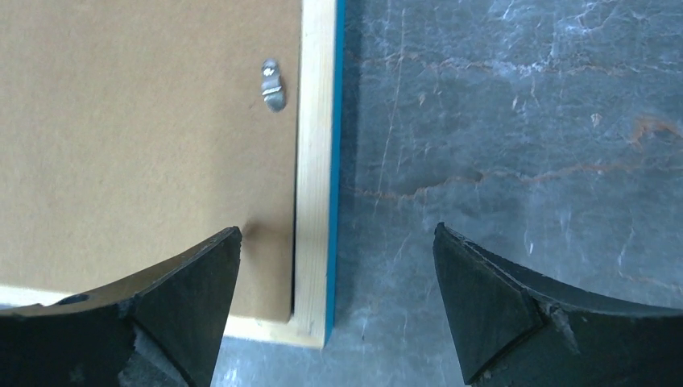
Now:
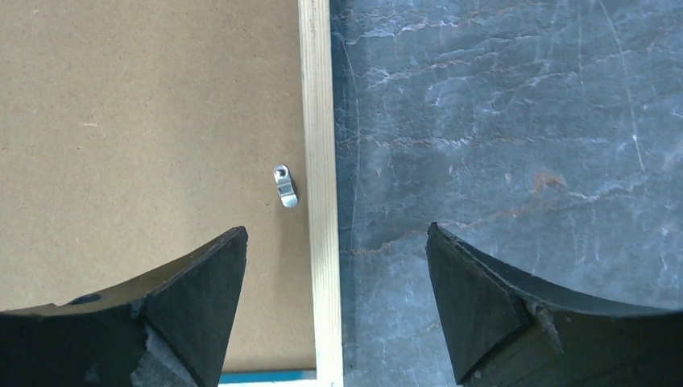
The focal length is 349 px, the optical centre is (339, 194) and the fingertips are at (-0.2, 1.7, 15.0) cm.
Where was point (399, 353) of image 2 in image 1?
[423, 333]
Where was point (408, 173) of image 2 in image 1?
[458, 104]
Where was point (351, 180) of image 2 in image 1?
[387, 106]
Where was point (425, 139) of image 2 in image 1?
[484, 62]
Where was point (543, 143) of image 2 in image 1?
[654, 75]
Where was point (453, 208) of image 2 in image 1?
[514, 153]
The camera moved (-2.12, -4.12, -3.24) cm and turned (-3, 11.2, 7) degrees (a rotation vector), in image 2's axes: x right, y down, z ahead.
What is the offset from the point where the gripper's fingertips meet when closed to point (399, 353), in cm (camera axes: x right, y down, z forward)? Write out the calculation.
In image 1: (423, 333)
Lens distortion: small
With the camera's turn undone = (423, 333) rotated by (3, -11.2, -7) degrees = (367, 302)
Disparity in y = 302 − 353 = -51 px
Pixels from centre = 302 − 194 = 108 px
Depth = (focal length × move down − pixels from centre × move ahead) ÷ disparity = (349 × (-4.12) − 108 × (-3.24)) ÷ (-51) = (-1437.88 − (-349.92)) ÷ (-51) = -1087.96 ÷ (-51) = 21.3 cm
Right of the camera = (x − centre x) × depth ÷ focal length = (399 − 339) × 21.3 ÷ 349 = 3.7 cm
Down from the camera = (y − centre y) × depth ÷ focal length = (353 − 194) × 21.3 ÷ 349 = 9.7 cm
From the fingertips = (right, down, depth) − fingertips = (3.7, 9.7, 21.3) − (-0.2, 1.7, 15.0) = (3.9, 8.0, 6.3) cm
If I closed now, would that point be between the fingertips? no
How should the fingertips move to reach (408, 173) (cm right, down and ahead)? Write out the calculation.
In image 1: (458, 104)
Lens distortion: small
With the camera's turn undone = (458, 104) rotated by (3, -11.2, -7) degrees = (375, 79)
Disparity in y = 79 − 173 = -94 px
Pixels from centre = 79 − 194 = -115 px
Depth = (focal length × move down − pixels from centre × move ahead) ÷ disparity = (349 × (-4.12) − (-115) × (-3.24)) ÷ (-94) = (-1437.88 − 372.6) ÷ (-94) = -1810.48 ÷ (-94) = 19.3 cm
Right of the camera = (x − centre x) × depth ÷ focal length = (408 − 339) × 19.3 ÷ 349 = 3.8 cm
Down from the camera = (y − centre y) × depth ÷ focal length = (173 − 194) × 19.3 ÷ 349 = -1.2 cm
From the fingertips = (right, down, depth) − fingertips = (3.8, -1.2, 19.3) − (-0.2, 1.7, 15.0) = (4.0, -2.9, 4.3) cm
If I closed now, would that point be between the fingertips? no
